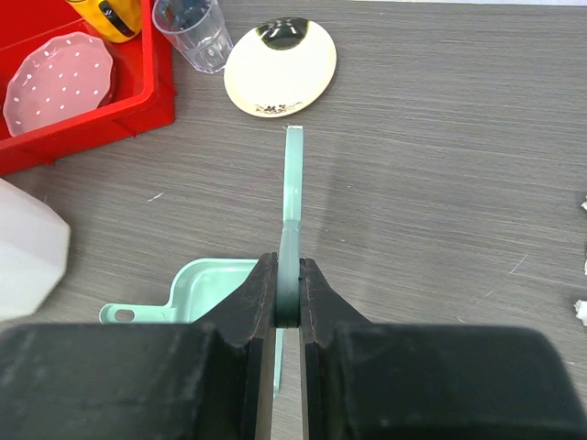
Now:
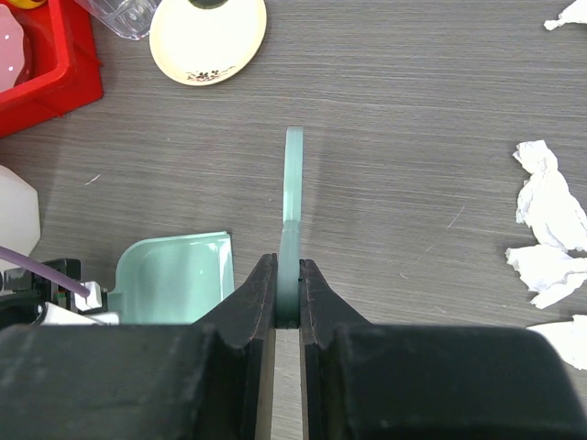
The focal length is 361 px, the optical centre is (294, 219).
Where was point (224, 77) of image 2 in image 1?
[290, 111]
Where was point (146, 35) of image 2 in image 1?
[220, 70]
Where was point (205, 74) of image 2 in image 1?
[273, 108]
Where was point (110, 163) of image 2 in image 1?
[174, 183]
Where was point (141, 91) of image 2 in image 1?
[210, 119]
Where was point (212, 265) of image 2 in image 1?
hidden
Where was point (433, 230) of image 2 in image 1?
[493, 275]
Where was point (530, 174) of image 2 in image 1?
out of view
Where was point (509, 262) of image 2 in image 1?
[578, 316]
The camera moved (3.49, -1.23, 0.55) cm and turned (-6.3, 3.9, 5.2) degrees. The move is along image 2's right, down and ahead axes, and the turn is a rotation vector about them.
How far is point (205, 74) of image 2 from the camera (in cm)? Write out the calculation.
Match in image 1: (273, 108)
Lens distortion: small
Corrected for the turn = (273, 108) rotated by (6.3, -3.9, -5.2) degrees = (234, 66)
Disparity in x = 234 − 205 = 29 px
Pixels from centre = 234 − 294 = -60 px
Depth = (focal length × move right − pixels from centre × move ahead) / disparity = (361 × 3.49 − (-60) × 0.55) / 29 = (1259.89 − (-33)) / 29 = 1292.89 / 29 = 44.6 cm
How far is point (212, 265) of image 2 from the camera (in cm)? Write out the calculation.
Match in image 1: hidden, so can't triangulate
Estimated depth ≈ 40.6 cm
